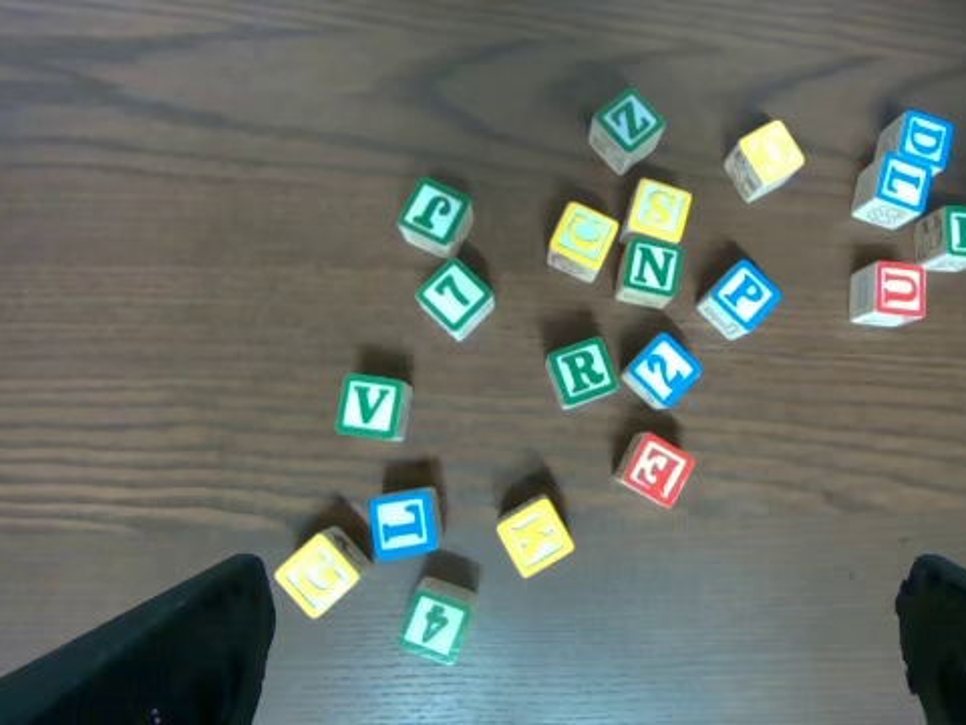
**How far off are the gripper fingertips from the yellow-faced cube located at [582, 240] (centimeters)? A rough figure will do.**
28 centimeters.

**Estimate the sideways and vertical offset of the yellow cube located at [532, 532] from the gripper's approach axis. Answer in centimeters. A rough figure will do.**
Left 2 centimeters and down 15 centimeters.

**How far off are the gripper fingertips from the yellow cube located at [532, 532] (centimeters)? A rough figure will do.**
24 centimeters.

